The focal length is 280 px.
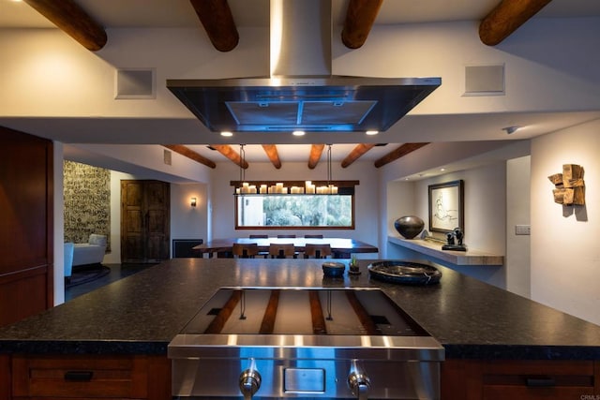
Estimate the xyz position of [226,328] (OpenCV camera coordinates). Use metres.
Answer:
(-0.32, 0.56, 1.23)

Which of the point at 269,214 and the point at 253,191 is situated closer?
the point at 253,191

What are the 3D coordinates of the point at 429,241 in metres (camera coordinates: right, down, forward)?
(2.49, 0.79, 5.44)

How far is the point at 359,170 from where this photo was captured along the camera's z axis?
7.43m

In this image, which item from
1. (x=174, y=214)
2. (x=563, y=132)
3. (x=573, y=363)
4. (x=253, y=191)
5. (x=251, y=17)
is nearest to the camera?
(x=573, y=363)

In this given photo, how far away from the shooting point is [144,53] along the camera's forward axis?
2.10 m

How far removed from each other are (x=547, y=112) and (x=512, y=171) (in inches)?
71.2

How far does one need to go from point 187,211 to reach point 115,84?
215 inches

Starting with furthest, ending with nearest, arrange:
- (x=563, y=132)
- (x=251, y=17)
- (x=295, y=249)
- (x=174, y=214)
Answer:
(x=174, y=214), (x=295, y=249), (x=563, y=132), (x=251, y=17)

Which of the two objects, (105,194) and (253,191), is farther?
(105,194)

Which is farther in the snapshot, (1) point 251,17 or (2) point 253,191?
(2) point 253,191

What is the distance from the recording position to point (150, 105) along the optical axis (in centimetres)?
211

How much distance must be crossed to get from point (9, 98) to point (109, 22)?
931 millimetres

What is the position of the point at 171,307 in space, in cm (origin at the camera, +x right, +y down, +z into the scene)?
(-59, 50, 130)

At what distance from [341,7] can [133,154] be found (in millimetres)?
3615

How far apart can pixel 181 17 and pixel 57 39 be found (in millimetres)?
965

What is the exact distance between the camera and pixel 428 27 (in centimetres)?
206

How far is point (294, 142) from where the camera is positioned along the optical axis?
3.05 meters

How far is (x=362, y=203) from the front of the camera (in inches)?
292

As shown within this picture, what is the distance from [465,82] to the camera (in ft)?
6.74

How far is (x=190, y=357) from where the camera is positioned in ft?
3.14

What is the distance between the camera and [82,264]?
6270 mm

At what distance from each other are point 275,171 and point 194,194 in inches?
83.9
